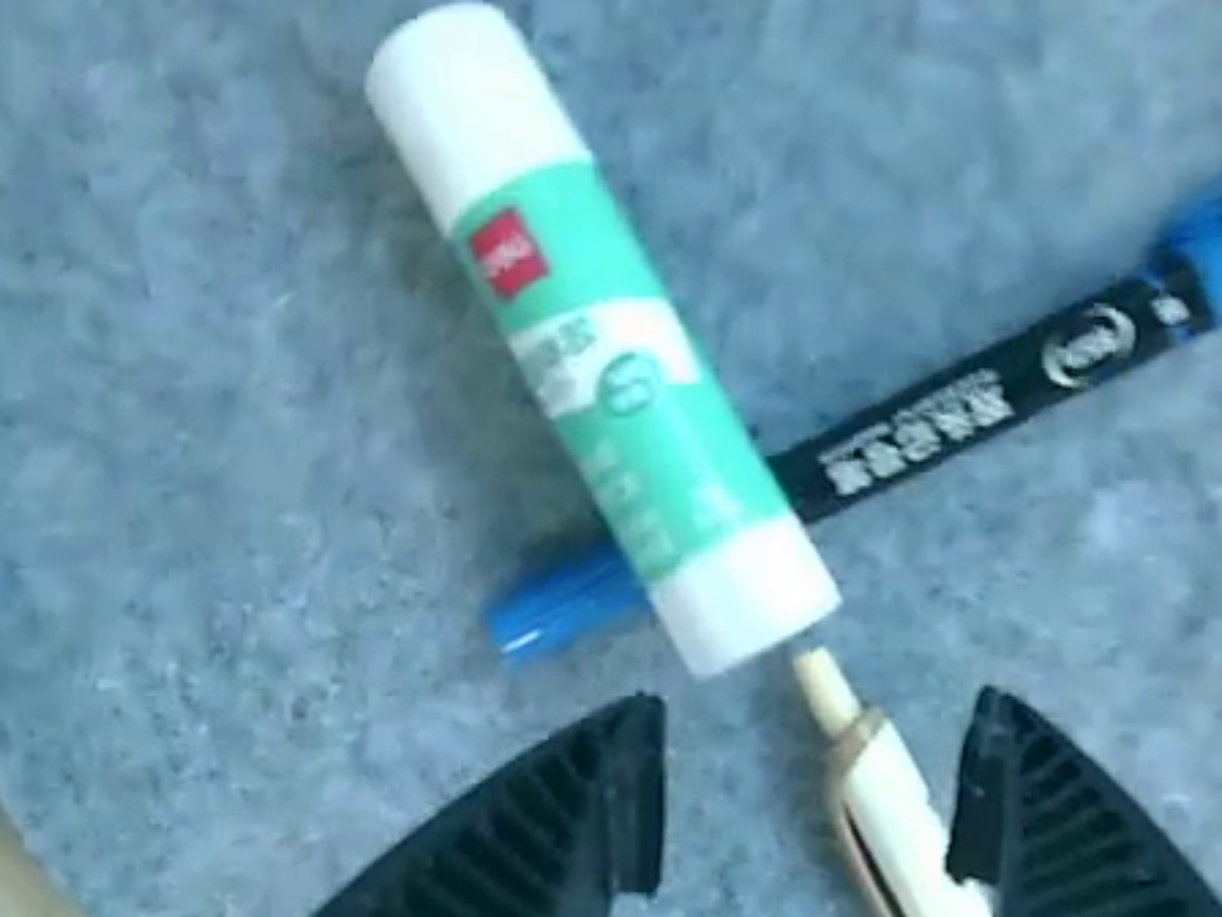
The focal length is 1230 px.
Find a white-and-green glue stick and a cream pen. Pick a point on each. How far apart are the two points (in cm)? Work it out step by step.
White-and-green glue stick: at (500, 165), depth: about 13.6 cm
Cream pen: at (931, 915), depth: about 15.8 cm
Difference across the image: about 10.3 cm
Depth difference = 15.8 - 13.6 = 2.2 cm
Distance = sqrt(difference across the image^2 + depth difference^2) = sqrt(10.3^2 + 2.2^2) = 10.5 cm
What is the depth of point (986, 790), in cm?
11.2
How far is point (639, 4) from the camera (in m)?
0.157
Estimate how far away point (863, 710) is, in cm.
15.9
